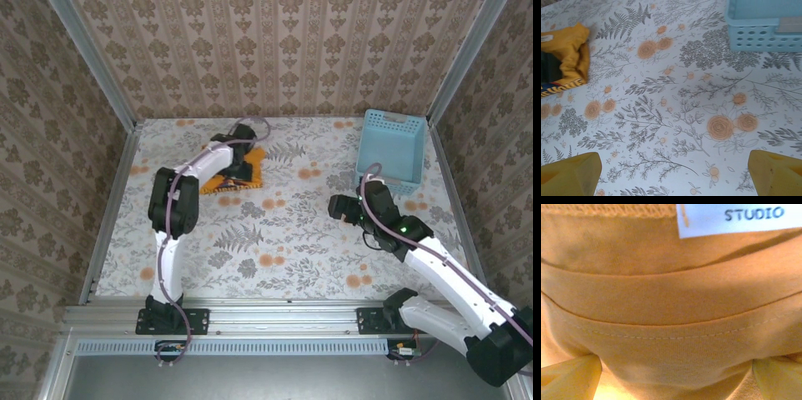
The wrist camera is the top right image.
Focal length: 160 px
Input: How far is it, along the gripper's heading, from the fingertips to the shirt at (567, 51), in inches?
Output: 11.6 inches
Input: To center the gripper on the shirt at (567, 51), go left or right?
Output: left
